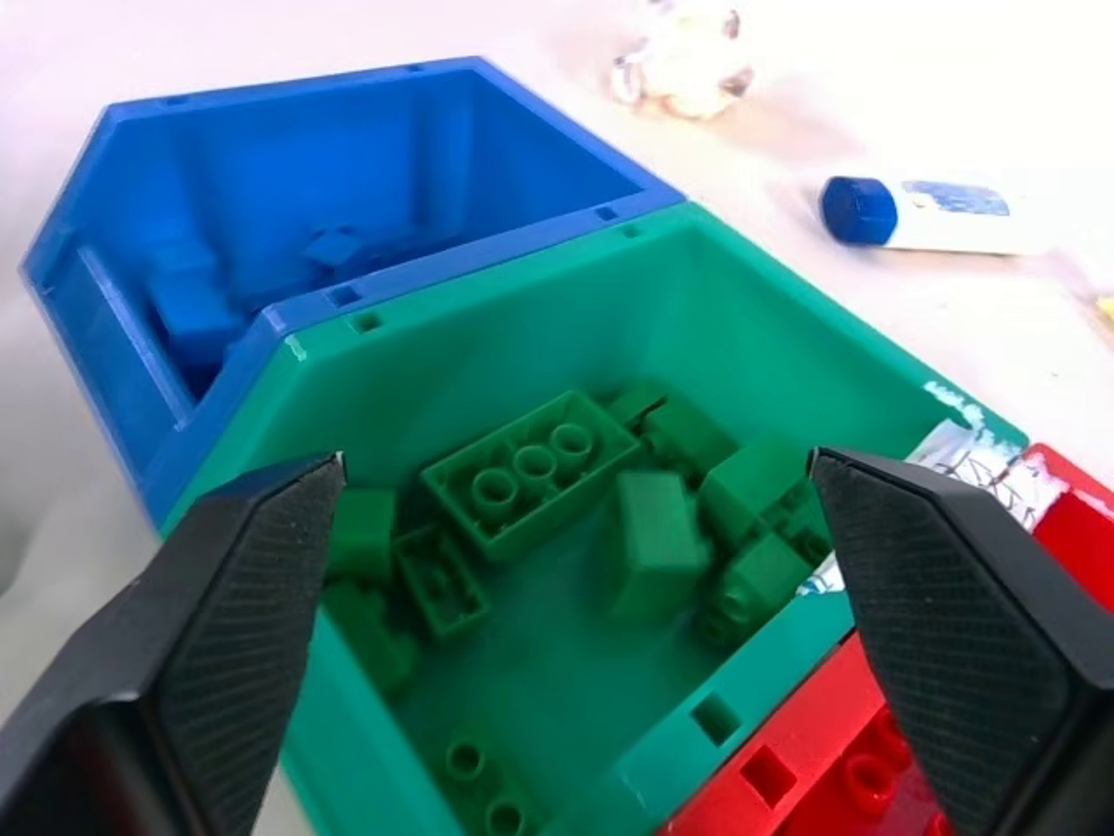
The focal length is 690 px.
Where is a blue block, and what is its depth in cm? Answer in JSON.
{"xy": [458, 175], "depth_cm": 27.9}
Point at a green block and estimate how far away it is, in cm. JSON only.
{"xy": [449, 600], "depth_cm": 18.0}
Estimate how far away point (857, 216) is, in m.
0.35
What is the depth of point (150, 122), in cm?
20.3
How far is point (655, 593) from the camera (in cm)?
18.8
